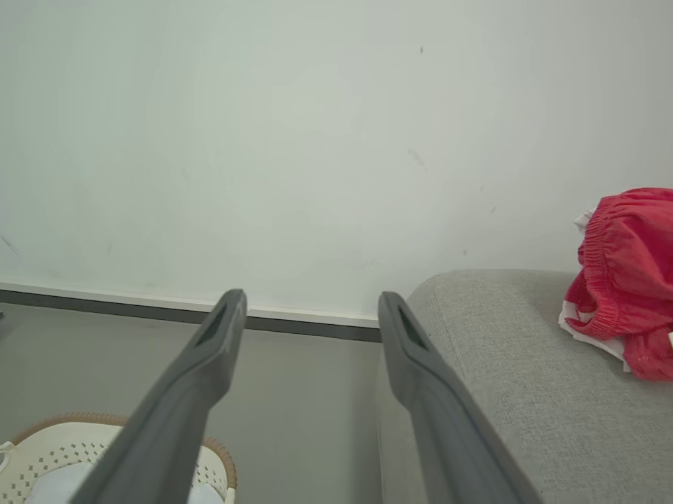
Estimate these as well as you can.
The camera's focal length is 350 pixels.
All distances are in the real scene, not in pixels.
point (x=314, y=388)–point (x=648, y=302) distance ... 54 cm.
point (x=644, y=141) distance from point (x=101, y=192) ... 99 cm.
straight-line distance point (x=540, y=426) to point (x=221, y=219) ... 62 cm.
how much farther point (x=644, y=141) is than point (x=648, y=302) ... 32 cm.
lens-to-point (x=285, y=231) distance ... 69 cm.
